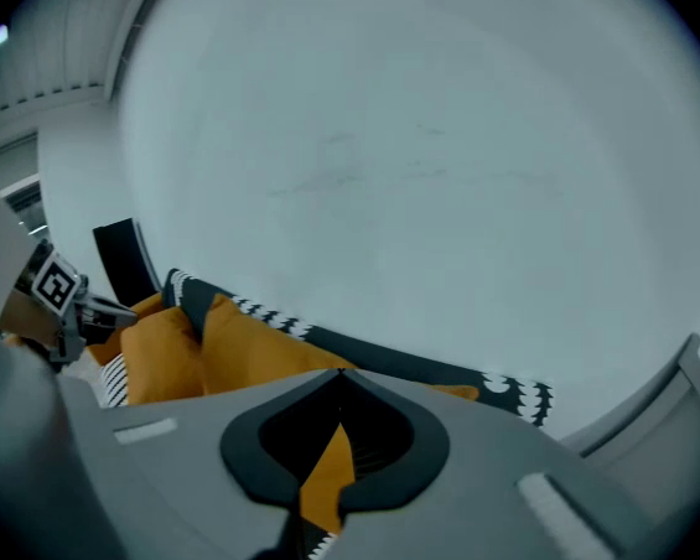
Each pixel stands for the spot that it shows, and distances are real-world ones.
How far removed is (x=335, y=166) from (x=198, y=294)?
2.433 feet

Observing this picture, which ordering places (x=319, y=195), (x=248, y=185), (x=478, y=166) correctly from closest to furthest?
(x=478, y=166), (x=319, y=195), (x=248, y=185)

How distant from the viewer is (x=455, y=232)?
249mm

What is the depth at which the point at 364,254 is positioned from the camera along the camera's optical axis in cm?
32.7

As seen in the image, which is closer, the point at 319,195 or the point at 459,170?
the point at 459,170

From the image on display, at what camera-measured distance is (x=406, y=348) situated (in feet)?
1.180

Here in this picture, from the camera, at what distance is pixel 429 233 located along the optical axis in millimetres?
267

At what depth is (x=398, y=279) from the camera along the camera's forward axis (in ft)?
1.039

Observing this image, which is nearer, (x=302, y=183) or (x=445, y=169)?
(x=445, y=169)

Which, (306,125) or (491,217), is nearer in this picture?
(491,217)

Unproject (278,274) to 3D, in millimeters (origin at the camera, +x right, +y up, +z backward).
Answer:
(-178, 14, -448)

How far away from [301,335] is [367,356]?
166 mm

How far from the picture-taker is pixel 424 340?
33.5cm

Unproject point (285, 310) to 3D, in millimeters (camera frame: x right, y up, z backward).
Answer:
(-174, -82, -487)

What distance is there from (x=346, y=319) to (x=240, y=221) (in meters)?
0.368

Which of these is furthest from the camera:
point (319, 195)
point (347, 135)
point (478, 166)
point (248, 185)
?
point (248, 185)

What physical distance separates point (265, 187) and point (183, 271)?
787 mm

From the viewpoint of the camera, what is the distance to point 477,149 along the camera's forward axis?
0.193 m

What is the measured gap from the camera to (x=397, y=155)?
24.2cm

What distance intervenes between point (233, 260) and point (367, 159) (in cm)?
47.8

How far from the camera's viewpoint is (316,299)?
42.0cm

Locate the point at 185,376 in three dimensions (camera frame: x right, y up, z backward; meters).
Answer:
(-0.524, -0.304, -0.437)
